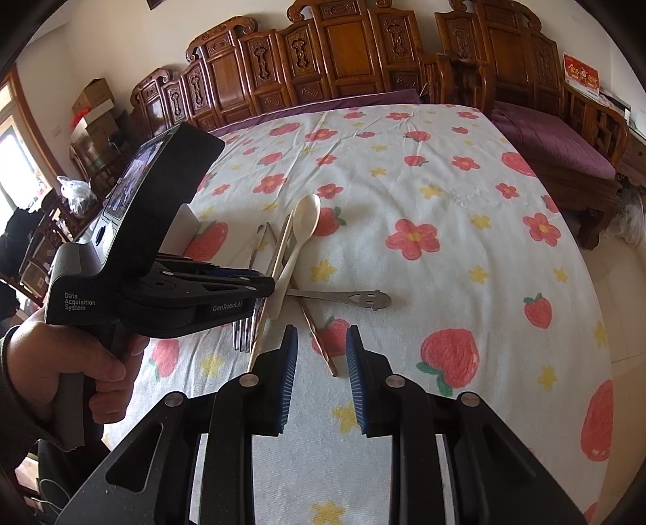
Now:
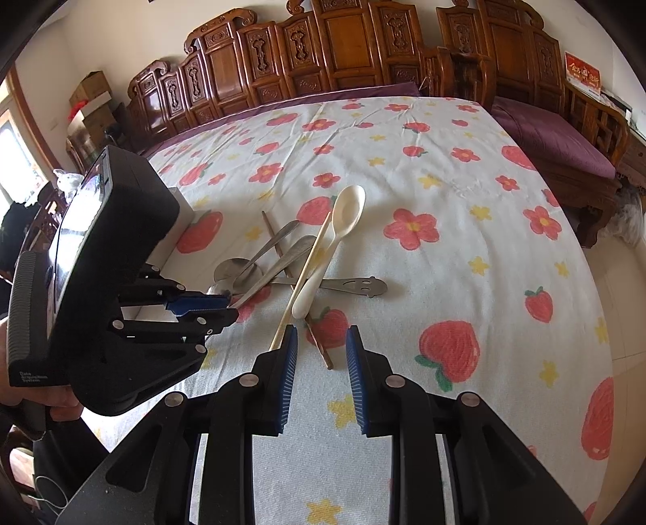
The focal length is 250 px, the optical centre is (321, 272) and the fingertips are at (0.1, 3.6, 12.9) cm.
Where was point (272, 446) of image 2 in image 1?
[279, 451]
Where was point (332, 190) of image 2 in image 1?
[335, 201]
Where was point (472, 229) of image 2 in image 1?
[472, 238]
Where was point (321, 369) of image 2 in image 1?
[326, 377]
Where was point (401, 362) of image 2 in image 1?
[402, 368]
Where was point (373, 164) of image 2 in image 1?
[375, 175]
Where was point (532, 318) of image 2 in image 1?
[531, 325]
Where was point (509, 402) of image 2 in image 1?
[508, 406]
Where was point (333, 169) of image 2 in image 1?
[335, 180]
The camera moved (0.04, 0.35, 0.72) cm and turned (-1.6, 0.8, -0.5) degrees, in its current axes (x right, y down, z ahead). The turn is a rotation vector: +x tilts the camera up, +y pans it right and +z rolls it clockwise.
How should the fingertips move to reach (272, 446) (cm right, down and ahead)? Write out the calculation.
In image 1: (279, 451)
Lens distortion: too large to triangulate
Estimated depth ≈ 14.6 cm
Right of the camera ≈ -3.6 cm
Down from the camera ≈ 12.6 cm
From the fingertips = (right, down, depth) - fingertips = (-3.6, 12.6, 14.6) - (0.1, 3.6, 12.9) = (-3.7, 9.0, 1.7) cm
Would closing now pinch that exact spot? no
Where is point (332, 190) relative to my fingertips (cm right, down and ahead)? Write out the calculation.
In image 1: (335, 201)
Lens distortion: small
Without the rotation = (335, 201) rotated by (1.6, -0.8, 0.5) degrees = (332, 194)
Disparity in y = 194 - 190 = 4 px, too small to triangulate
Estimated depth ≈ 29.4 cm
Right of the camera ≈ 1.3 cm
Down from the camera ≈ -10.0 cm
From the fingertips = (right, down, depth) - fingertips = (1.3, -10.0, 29.4) - (0.1, 3.6, 12.9) = (1.2, -13.6, 16.5) cm
Would closing now pinch that exact spot? no
